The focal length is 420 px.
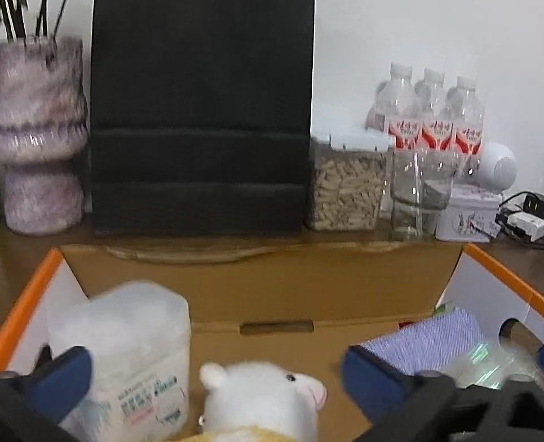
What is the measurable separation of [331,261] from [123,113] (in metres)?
0.29

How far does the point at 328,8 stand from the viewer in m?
0.54

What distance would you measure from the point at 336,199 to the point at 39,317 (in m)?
0.39

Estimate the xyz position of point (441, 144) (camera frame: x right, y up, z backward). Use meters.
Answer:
(0.255, 0.115, -0.587)

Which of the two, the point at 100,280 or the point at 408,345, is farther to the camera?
the point at 100,280

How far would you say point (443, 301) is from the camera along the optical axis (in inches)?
13.66

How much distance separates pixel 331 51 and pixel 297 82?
0.487 feet

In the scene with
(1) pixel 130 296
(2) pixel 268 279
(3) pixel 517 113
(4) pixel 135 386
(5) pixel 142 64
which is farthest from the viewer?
(3) pixel 517 113

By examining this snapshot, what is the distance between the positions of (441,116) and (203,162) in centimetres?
36.7

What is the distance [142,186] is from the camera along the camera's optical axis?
1.537ft

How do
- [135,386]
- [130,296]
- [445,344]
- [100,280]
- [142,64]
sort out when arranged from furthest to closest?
[142,64], [100,280], [445,344], [130,296], [135,386]

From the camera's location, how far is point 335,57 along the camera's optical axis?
570 mm

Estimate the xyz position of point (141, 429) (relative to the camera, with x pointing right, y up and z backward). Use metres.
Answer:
(-0.061, -0.100, -0.177)

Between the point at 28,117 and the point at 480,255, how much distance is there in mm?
472

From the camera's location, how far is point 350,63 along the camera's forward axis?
0.58 m

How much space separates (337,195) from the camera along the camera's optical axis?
1.717 ft

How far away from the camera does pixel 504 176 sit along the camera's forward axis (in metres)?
0.61

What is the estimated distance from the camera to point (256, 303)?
1.032ft

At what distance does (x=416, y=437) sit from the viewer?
0.230ft

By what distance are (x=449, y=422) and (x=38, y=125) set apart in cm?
47.4

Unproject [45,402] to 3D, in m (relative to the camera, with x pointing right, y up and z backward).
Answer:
(-0.062, -0.051, -0.098)

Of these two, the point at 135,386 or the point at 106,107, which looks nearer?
the point at 135,386
